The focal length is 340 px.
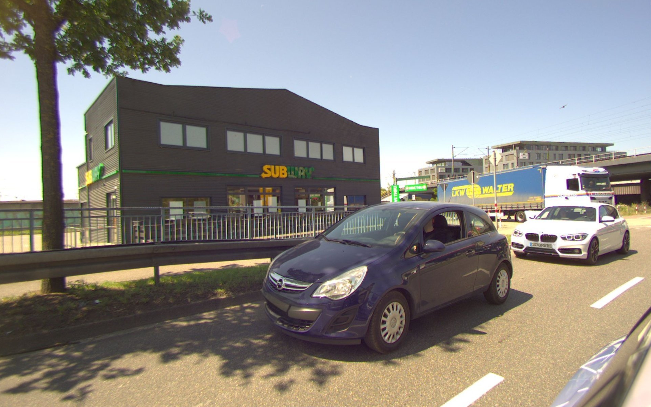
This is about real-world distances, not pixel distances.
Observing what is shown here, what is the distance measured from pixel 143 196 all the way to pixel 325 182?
11.0 meters

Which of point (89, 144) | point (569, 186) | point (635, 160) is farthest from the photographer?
point (635, 160)

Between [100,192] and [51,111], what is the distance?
48.2 ft

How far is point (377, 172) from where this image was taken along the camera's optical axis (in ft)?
85.4

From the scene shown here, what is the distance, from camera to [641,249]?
9.96 metres

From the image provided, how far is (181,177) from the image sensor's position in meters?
15.8

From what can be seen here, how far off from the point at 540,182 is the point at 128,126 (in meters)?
26.2

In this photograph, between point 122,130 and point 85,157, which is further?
point 85,157

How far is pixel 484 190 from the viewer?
99.8ft

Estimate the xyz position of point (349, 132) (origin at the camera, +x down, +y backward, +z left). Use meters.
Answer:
(-4.83, -23.95, -1.73)

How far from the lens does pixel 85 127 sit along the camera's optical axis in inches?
758

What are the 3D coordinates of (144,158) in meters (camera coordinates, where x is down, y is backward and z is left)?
(-1.92, -14.70, 7.95)

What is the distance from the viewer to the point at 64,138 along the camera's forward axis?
444 centimetres

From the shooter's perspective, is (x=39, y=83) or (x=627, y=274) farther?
(x=627, y=274)

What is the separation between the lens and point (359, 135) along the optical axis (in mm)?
24689

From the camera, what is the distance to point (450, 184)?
35.2 metres

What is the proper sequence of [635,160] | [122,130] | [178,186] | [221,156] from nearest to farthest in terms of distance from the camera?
1. [122,130]
2. [178,186]
3. [221,156]
4. [635,160]

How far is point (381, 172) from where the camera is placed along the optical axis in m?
26.3

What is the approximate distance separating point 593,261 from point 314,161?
15.7 meters

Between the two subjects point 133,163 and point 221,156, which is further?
point 221,156

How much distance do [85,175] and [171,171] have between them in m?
6.90

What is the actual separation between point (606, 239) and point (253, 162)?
1513 centimetres

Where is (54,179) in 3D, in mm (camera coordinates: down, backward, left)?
(-296, -4321, 3500)
